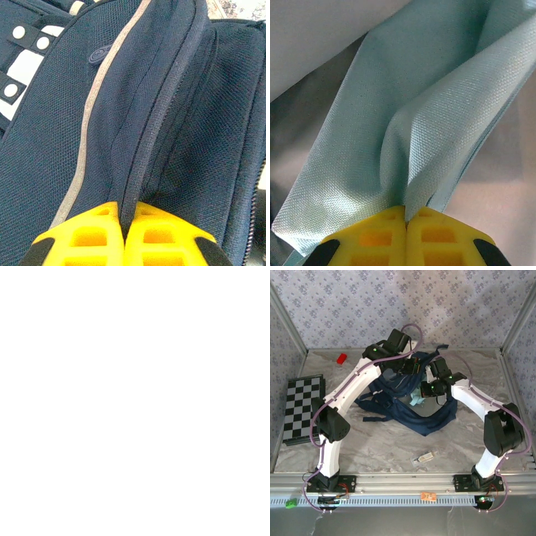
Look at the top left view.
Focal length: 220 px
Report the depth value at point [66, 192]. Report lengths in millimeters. 128 mm.
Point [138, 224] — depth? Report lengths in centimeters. 7.1 cm.
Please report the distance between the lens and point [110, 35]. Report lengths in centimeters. 14.8 cm.
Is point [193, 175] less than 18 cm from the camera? Yep.
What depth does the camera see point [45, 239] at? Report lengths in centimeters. 6.1 cm.
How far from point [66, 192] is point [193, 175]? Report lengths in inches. 2.9 in.
